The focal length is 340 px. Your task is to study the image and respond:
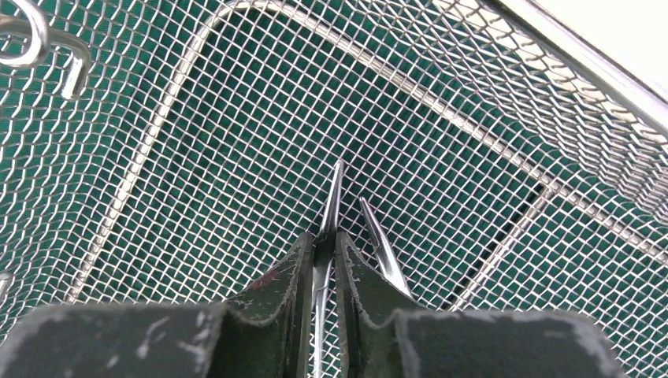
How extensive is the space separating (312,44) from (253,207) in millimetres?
72

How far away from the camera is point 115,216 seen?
153 millimetres

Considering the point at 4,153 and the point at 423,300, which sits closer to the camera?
the point at 4,153

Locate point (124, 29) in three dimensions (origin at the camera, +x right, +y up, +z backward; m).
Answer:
(-0.076, 0.059, -0.122)

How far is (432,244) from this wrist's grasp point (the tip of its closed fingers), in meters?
0.048

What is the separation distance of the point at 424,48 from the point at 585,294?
0.440 feet

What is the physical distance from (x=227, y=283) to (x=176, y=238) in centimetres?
3.1

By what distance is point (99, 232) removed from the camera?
155mm

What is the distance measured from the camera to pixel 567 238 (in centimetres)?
15.0

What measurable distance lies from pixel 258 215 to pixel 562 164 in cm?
13.0

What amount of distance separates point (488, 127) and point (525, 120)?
14 mm

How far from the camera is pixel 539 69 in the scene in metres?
0.092

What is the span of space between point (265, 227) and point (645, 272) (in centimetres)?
17.3

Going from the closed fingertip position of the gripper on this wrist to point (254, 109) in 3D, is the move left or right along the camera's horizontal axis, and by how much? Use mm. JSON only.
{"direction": "left", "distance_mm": 28}

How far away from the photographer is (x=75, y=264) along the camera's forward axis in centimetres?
15.9

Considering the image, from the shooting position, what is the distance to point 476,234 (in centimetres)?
15.1

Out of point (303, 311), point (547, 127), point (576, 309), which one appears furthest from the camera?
point (576, 309)

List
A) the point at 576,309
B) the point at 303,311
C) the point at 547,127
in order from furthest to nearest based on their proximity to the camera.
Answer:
the point at 576,309
the point at 547,127
the point at 303,311

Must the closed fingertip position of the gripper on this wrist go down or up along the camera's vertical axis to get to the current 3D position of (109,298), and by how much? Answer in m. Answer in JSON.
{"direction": "down", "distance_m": 0.031}

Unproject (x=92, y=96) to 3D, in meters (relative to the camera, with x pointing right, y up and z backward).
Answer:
(-0.091, 0.036, -0.126)

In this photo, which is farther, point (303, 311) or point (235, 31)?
point (235, 31)

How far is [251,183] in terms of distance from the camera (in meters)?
0.147

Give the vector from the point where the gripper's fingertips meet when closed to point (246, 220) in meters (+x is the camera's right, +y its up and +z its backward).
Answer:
(-0.035, 0.007, -0.002)

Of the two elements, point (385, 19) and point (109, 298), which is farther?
point (109, 298)

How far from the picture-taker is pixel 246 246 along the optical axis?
0.506 feet

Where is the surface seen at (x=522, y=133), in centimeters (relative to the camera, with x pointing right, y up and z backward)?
(7.7, 2.4, -13.9)

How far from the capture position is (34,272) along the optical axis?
154 millimetres
